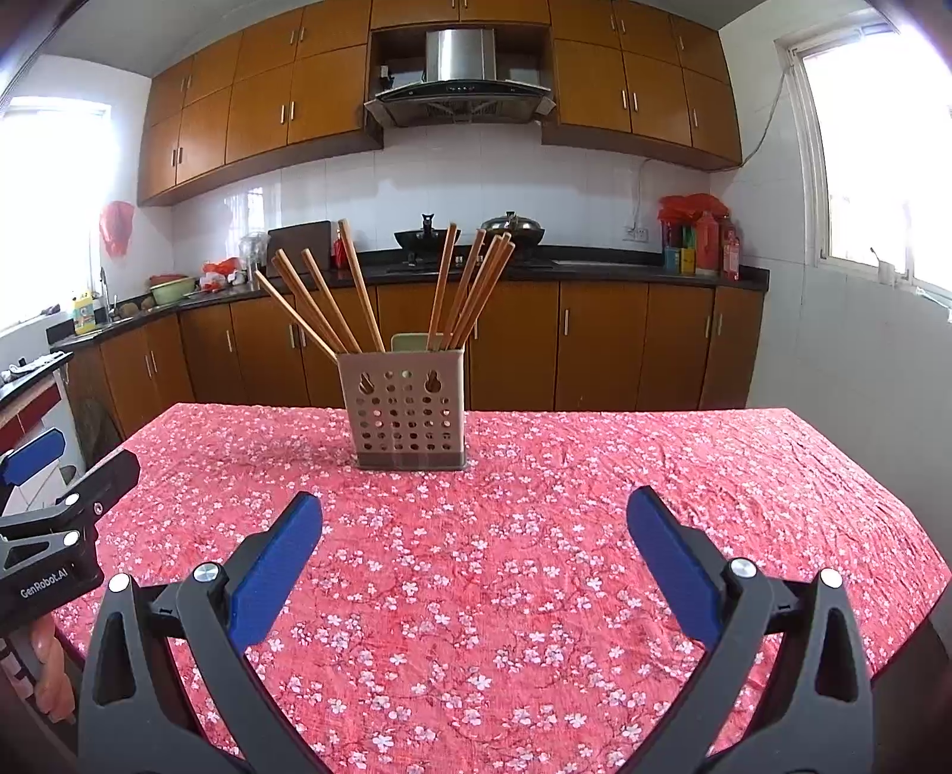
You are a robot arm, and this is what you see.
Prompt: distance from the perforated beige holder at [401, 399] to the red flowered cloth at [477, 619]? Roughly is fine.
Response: 9 inches.

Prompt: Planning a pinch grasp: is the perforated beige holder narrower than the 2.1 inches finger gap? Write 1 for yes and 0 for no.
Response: 0

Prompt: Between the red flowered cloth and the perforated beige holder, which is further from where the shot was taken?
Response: The perforated beige holder.

